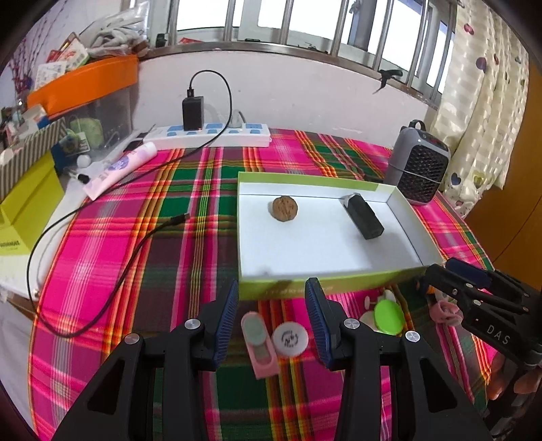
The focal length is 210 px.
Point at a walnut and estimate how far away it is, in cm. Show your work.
Pixel: (285, 208)
Edges: (271, 215), (296, 202)
Size in the image = sqrt((296 - 271)**2 + (215 - 202)**2) = 28 px
True size ~ 3.2 cm
Depth = focal length * true size / size in the image = 210 * 3.2 / 28 = 24.0 cm
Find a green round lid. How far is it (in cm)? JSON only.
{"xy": [390, 313], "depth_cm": 14.5}
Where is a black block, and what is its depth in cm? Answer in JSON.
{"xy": [362, 219], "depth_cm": 24.4}
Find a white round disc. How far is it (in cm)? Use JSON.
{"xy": [290, 339], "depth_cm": 13.6}
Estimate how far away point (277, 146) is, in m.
0.40
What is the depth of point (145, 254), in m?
0.19
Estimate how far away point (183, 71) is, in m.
0.37
